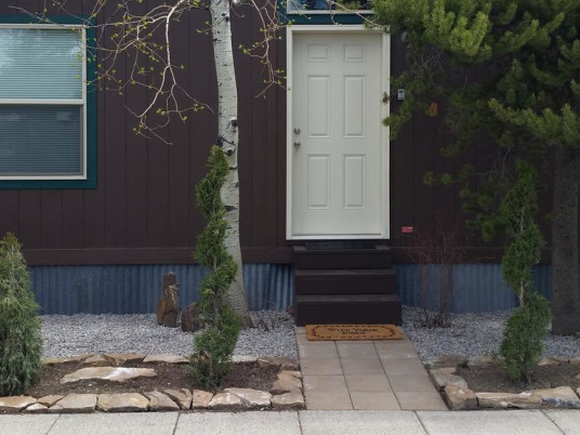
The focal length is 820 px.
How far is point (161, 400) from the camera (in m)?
5.102
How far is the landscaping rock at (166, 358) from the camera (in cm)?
584.8
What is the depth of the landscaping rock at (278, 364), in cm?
585.2
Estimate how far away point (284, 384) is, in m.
5.406
